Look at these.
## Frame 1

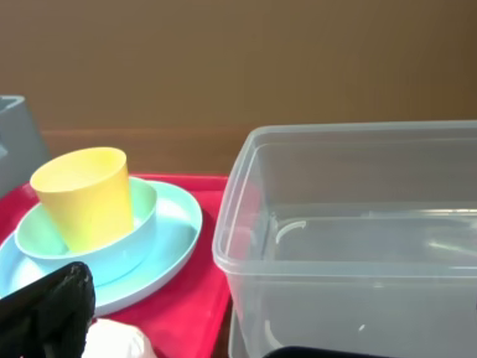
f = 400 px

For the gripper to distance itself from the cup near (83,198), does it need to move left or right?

right

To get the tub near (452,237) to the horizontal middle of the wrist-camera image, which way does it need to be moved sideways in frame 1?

left

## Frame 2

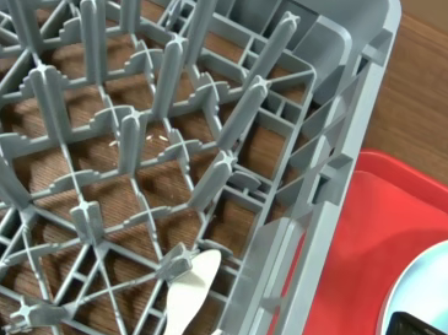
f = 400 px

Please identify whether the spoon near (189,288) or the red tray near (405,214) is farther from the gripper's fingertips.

the red tray

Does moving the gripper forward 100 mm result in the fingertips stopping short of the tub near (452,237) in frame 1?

yes

